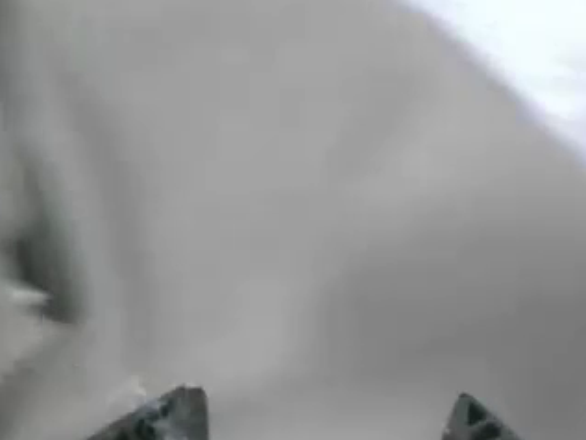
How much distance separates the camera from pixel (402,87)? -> 162 mm.
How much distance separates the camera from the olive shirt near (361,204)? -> 168 mm.
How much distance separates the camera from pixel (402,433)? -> 183 mm.
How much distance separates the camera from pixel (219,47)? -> 158 mm.
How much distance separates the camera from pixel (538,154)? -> 168 mm.
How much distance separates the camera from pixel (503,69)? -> 163 mm.
